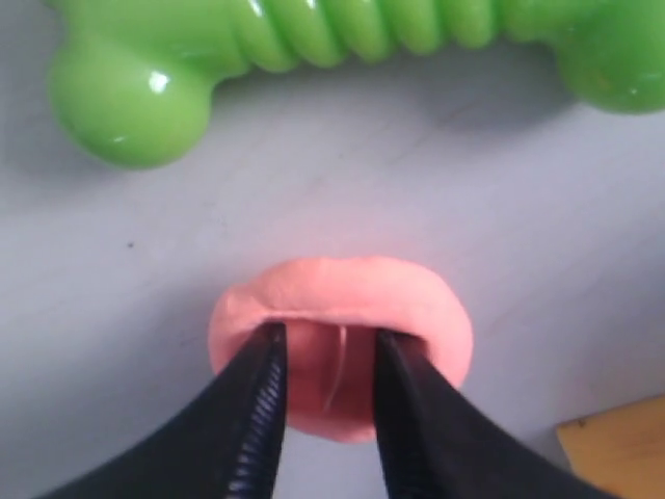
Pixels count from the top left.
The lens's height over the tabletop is 5 inches.
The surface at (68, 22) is 1 inch above the tabletop.
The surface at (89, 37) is 1 inch above the tabletop.
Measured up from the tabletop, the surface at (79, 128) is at 1 inch.
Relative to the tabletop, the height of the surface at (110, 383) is 0 inches.
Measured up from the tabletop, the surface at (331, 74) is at 0 inches.
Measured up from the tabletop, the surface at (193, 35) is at 1 inch.
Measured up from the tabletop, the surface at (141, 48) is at 1 inch.
